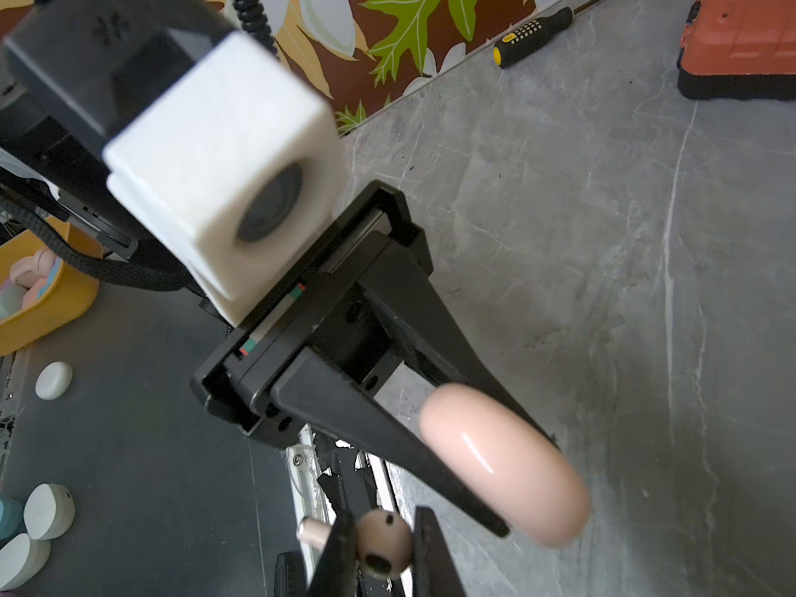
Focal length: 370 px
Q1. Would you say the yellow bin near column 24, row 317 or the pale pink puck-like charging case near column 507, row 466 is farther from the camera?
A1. The yellow bin.

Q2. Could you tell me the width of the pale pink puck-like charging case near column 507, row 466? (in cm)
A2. 2.3 centimetres.

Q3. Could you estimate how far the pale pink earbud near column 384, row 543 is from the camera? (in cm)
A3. 8.9 centimetres.

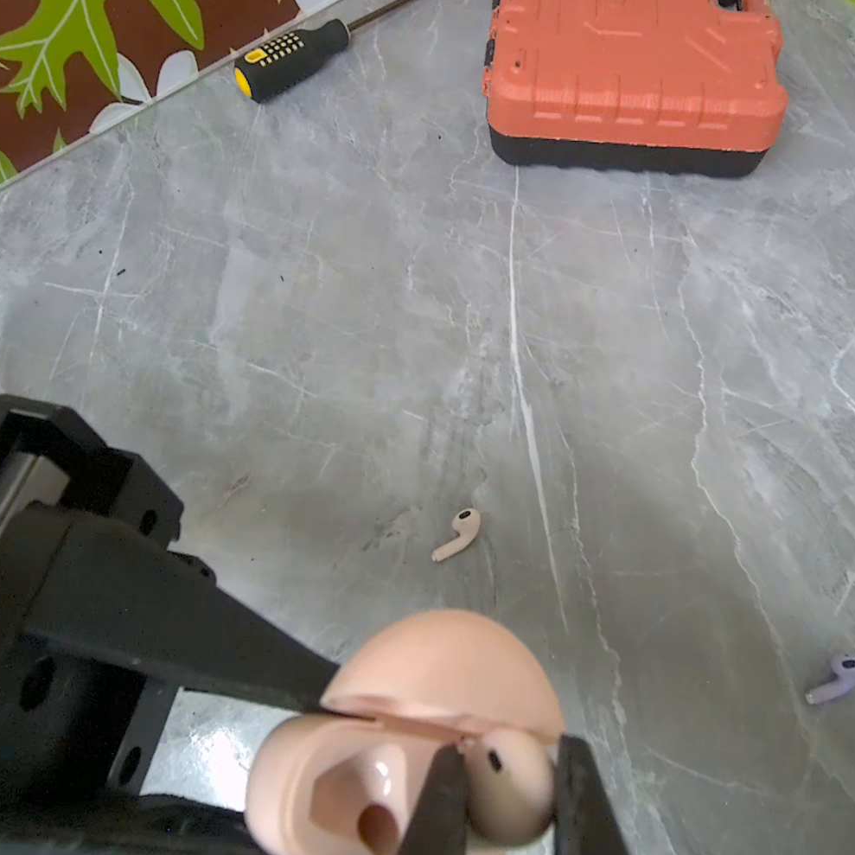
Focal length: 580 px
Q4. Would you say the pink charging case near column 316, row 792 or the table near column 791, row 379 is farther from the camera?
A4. The table.

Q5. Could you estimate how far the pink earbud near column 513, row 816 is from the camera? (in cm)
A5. 9.0 centimetres.

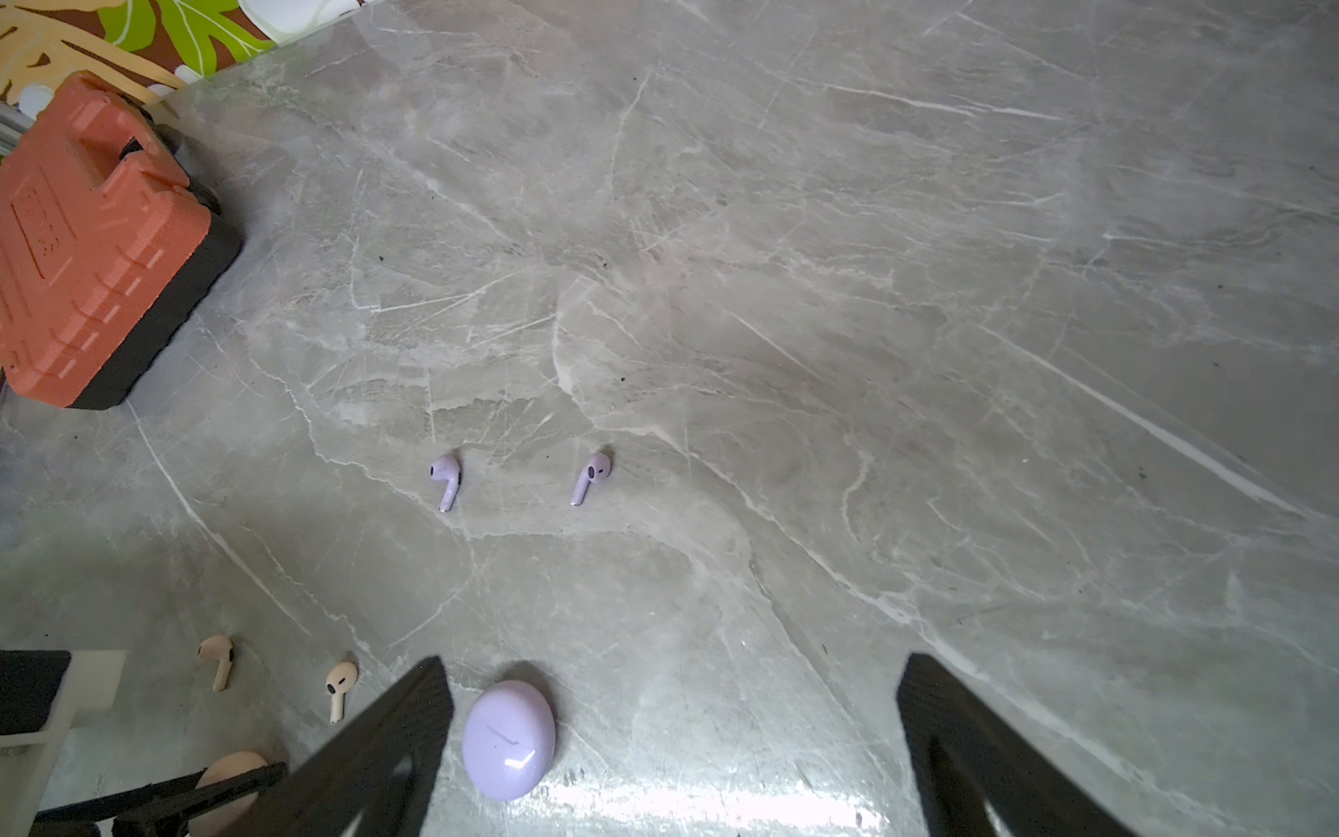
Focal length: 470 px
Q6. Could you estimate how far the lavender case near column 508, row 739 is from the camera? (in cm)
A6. 23.1 centimetres.

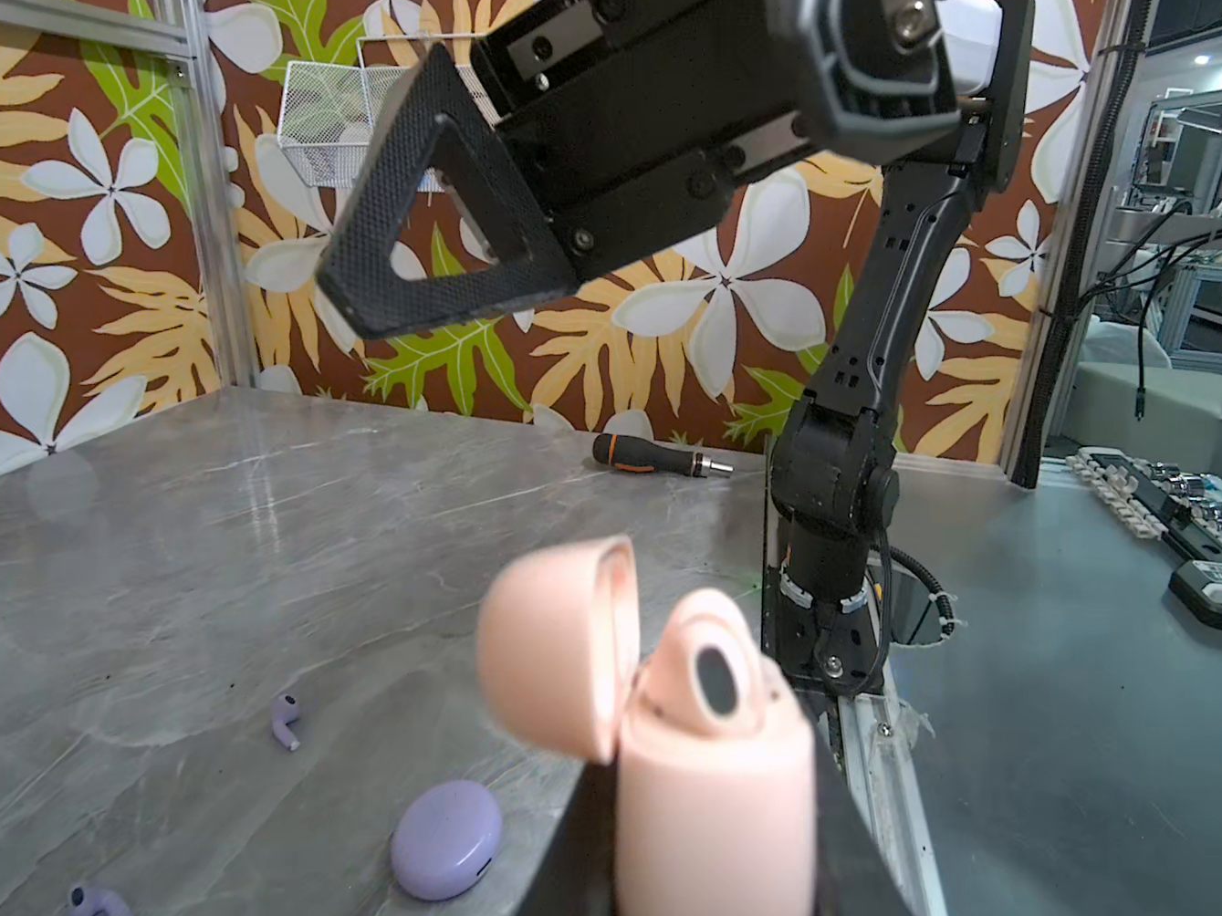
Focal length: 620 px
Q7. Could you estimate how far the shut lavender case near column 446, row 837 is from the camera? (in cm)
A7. 28.9 centimetres.

